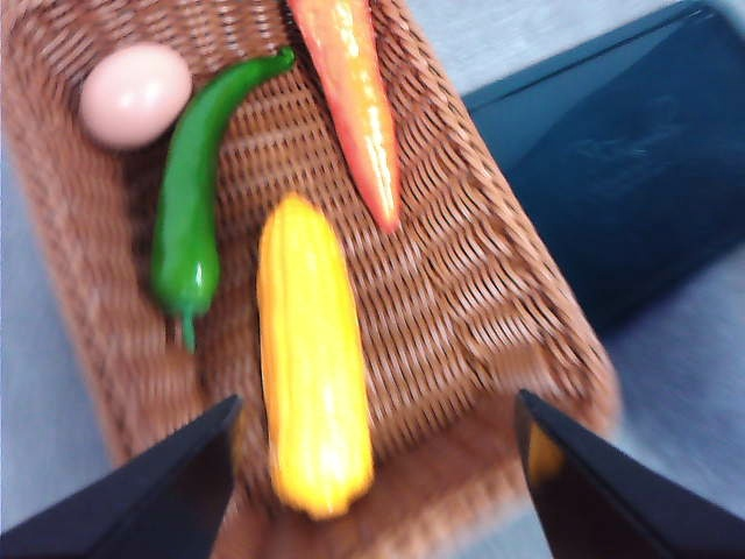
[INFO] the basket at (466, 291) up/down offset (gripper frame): Down 30 mm.
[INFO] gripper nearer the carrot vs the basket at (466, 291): The basket.
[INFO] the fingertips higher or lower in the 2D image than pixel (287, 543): Higher.
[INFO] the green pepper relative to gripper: Left 91 mm, then up 14 mm, then forward 144 mm.
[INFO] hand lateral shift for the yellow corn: Left 32 mm.
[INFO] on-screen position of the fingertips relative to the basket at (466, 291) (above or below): Below.
